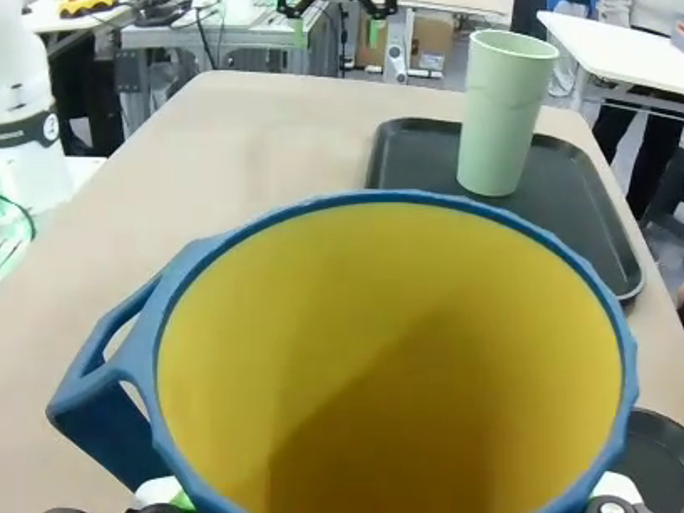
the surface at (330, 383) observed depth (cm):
14.8
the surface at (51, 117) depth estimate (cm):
77.4
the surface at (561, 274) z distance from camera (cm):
11.2
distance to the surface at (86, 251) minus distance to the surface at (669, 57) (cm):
-80.9
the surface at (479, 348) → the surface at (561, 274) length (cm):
3.2
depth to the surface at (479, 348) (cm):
13.6
